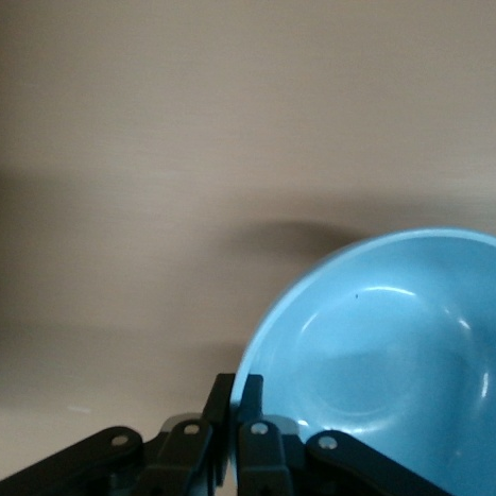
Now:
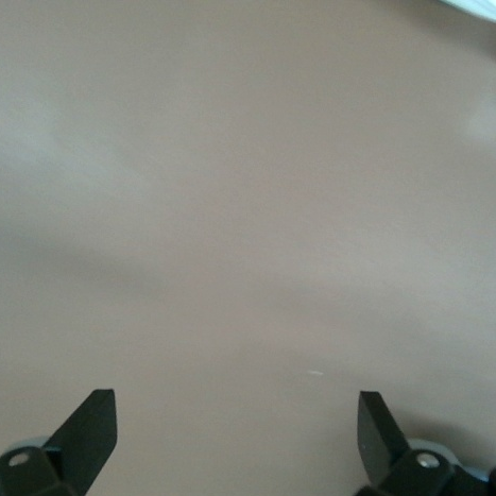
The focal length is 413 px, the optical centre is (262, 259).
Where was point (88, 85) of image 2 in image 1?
[429, 43]
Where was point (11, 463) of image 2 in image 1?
on the gripper
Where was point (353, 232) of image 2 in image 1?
out of view
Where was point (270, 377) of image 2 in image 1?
out of view
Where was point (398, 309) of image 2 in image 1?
out of view
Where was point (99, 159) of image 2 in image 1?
[477, 180]
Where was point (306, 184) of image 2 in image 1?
out of view
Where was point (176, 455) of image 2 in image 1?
out of view
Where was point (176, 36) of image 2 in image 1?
out of view
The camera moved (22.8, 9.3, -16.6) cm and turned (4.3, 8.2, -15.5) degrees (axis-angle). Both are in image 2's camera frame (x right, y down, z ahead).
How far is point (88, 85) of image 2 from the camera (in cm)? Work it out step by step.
Same point in image 1: (429, 43)
Lens distortion: small
Without the rotation = (429, 43) rotated by (-4.3, -8.2, 15.5) degrees = (403, 131)
Parallax in x = 403 - 88 = 315 px
Pixels from centre = 403 - 262 = 141 px
Depth = (focal length · move right - pixels from centre · move ahead) / parallax = (413 · 22.8 - 141 · (-16.6)) / 315 = (9416.4 - (-2340.6)) / 315 = 11757 / 315 = 37.3 cm
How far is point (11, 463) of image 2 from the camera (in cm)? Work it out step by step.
Same point in image 1: it moves with the camera, so can't triangulate
Depth by eye ≈ 10.5 cm
